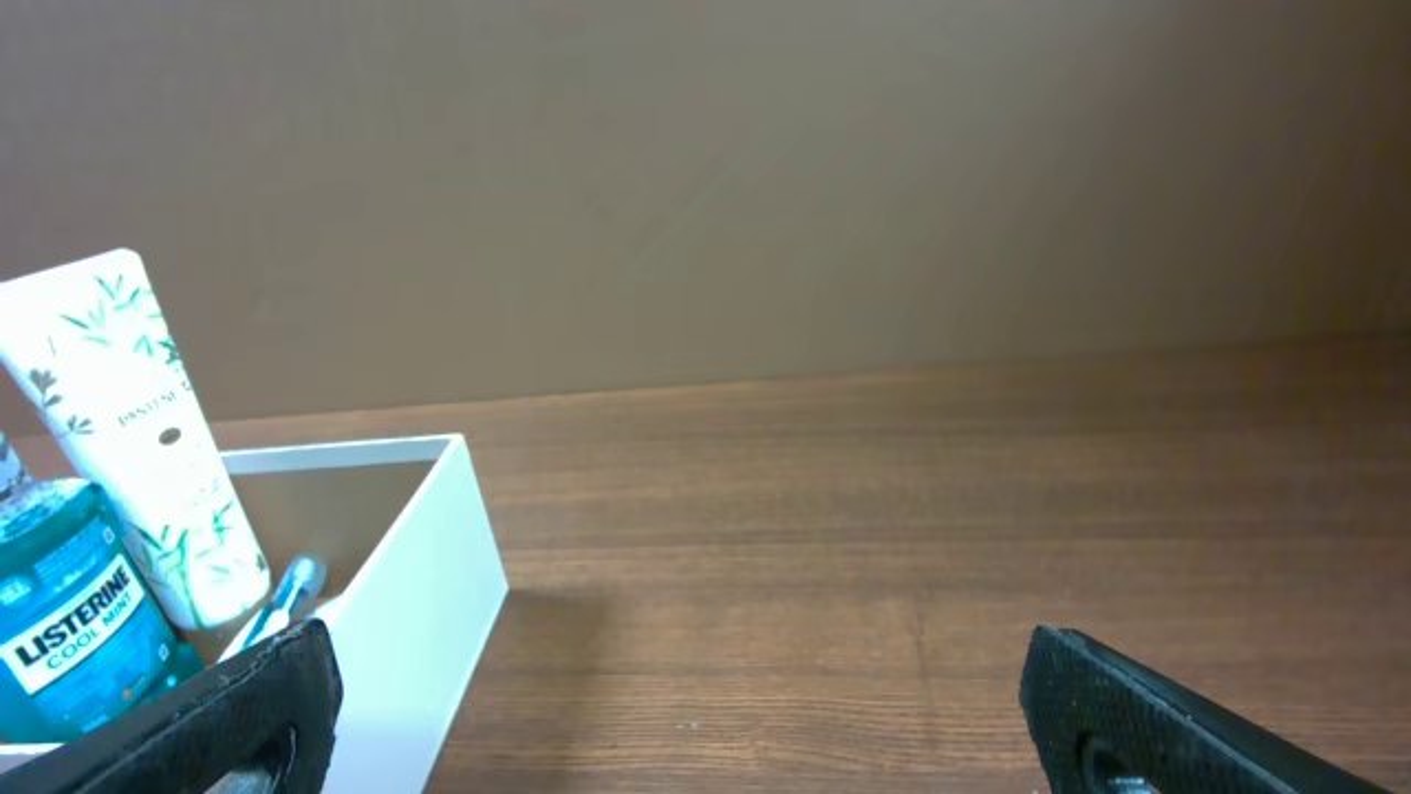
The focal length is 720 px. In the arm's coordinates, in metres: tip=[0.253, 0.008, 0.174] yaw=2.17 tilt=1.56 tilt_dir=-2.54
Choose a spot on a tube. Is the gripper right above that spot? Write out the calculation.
Tube: pixel (91, 353)
Going straight down, the gripper lands: below the image
Error right in the image ~ -0.274 m
Error up in the image ~ 0.217 m
Image right, in the arm's axes = (cos(yaw), sin(yaw)) = (cos(2.17), sin(2.17)) = (-0.564, 0.826)
Image up, in the arm's axes = (-sin(yaw), cos(yaw)) = (-0.826, -0.564)
Move = error right * image right + error up * image up = -0.274 * (-0.564, 0.826) + 0.217 * (-0.826, -0.564) = (-0.025, -0.349) m
New position = tip + move = (0.253, 0.008) + (-0.025, -0.349) = (0.228, -0.341) m
Distance to move = sqrt((-0.025)**2 + (-0.349)**2) = 0.350 m
Lined up (within 0.02 m)? 0.350 >= 0.02, so no
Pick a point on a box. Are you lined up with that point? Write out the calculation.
Box: pixel (419, 585)
Going straight down, the gripper lands: below the image
Error right in the image ~ -0.135 m
Error up in the image ~ 0.170 m
Image right, in the arm's axes = (cos(yaw), sin(yaw)) = (cos(2.17), sin(2.17)) = (-0.564, 0.826)
Image up, in the arm's axes = (-sin(yaw), cos(yaw)) = (-0.826, -0.564)
Move = error right * image right + error up * image up = -0.135 * (-0.564, 0.826) + 0.170 * (-0.826, -0.564) = (-0.064, -0.207) m
New position = tip + move = (0.253, 0.008) + (-0.064, -0.207) = (0.189, -0.199) m
Distance to move = sqrt((-0.064)**2 + (-0.207)**2) = 0.217 m
Lined up (within 0.02 m)? 0.217 >= 0.02, so no
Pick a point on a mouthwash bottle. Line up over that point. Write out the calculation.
Mouthwash bottle: pixel (95, 658)
Going straight down, the gripper lands: below the image
Error right in the image ~ -0.262 m
Error up in the image ~ 0.143 m
Image right, in the arm's axes = (cos(yaw), sin(yaw)) = (cos(2.17), sin(2.17)) = (-0.564, 0.826)
Image up, in the arm's axes = (-sin(yaw), cos(yaw)) = (-0.826, -0.564)
Move = error right * image right + error up * image up = -0.262 * (-0.564, 0.826) + 0.143 * (-0.826, -0.564) = (0.030, -0.297) m
New position = tip + move = (0.253, 0.008) + (0.030, -0.297) = (0.283, -0.289) m
Distance to move = sqrt(0.030**2 + (-0.297)**2) = 0.299 m
Lined up already (within 0.02 m)? 0.299 >= 0.02, so no
